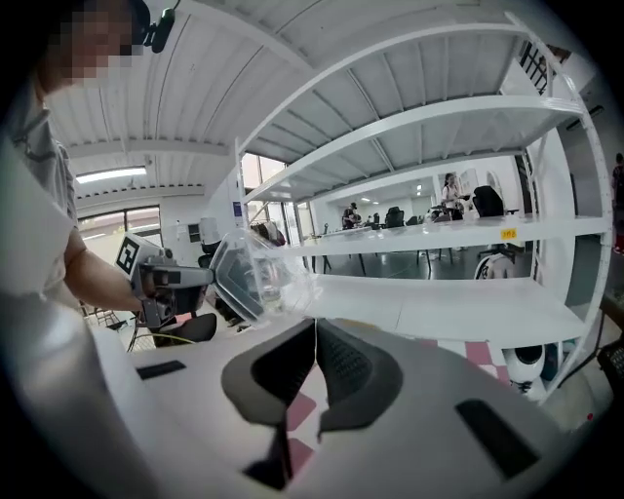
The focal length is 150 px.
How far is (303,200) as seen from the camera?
140.5 cm

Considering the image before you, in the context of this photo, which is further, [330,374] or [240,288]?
[240,288]

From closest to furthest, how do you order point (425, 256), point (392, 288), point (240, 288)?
1. point (240, 288)
2. point (392, 288)
3. point (425, 256)

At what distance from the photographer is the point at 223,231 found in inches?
146.36

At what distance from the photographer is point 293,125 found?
2.810ft

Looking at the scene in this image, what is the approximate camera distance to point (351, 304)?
815mm

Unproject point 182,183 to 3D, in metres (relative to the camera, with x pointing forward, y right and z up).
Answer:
(2.822, -3.337, 1.643)

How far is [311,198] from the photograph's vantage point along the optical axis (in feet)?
4.467

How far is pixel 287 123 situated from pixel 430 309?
55.11 inches

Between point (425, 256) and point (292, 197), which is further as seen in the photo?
point (425, 256)

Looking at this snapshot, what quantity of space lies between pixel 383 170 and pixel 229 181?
4.513 m

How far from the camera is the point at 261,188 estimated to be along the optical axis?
86.8 centimetres

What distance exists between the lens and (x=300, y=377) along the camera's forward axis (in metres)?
0.083

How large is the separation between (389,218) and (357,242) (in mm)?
3917

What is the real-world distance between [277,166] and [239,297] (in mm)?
5585

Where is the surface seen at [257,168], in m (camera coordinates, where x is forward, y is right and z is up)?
(4.704, -2.027, 2.875)

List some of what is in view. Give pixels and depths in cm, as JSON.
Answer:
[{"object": "bag", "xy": [258, 273], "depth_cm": 22.2}]

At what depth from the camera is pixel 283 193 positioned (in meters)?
1.076
